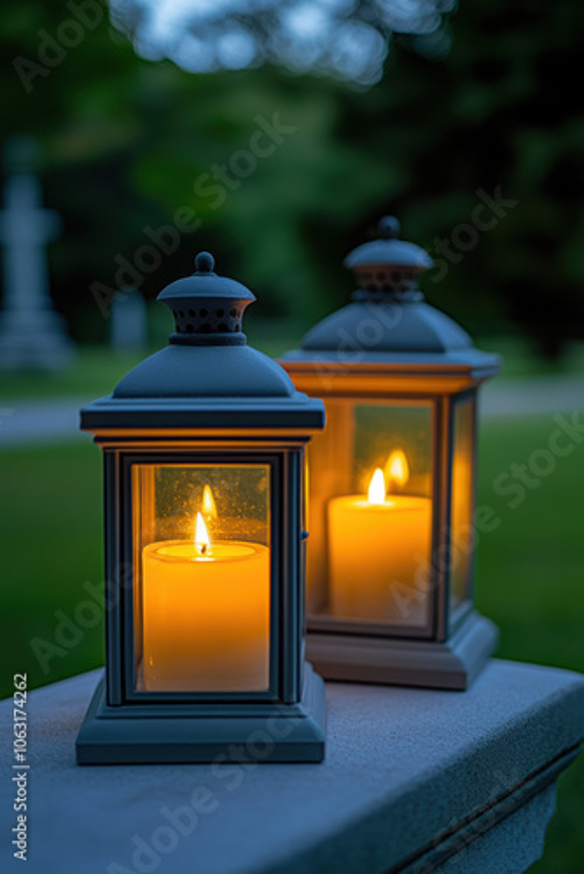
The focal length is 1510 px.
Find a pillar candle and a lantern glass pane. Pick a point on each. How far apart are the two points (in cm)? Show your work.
Pillar candle: at (205, 616), depth ≈ 87.3 cm
Lantern glass pane: at (371, 514), depth ≈ 101.5 cm
Difference in the image plane ≈ 11.6 cm
Depth difference = 101.5 - 87.3 = 14.2 cm
Total distance = √(difference in the image plane² + depth difference²) = √(11.6² + 14.2²) = 18.3 cm
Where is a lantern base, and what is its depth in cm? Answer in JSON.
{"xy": [205, 731], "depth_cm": 86.3}
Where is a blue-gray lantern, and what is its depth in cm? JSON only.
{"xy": [203, 547], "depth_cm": 87.2}
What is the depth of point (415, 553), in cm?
101.8
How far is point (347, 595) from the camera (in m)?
1.035
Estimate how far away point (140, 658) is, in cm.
88.4
